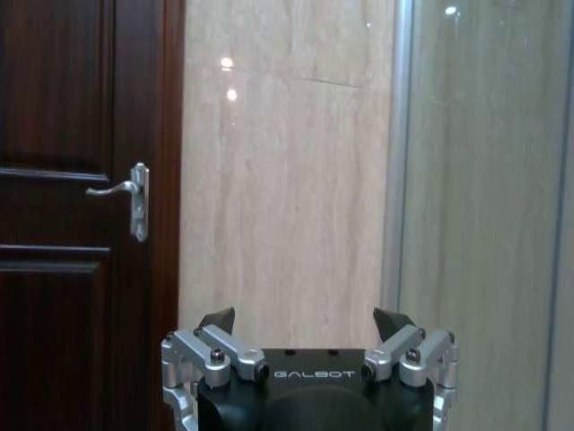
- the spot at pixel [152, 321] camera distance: 666 mm.
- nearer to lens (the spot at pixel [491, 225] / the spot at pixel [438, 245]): The spot at pixel [491, 225].
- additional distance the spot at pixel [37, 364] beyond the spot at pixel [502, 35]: 249 mm.
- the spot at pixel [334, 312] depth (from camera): 750 mm.
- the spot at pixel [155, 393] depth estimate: 682 mm.
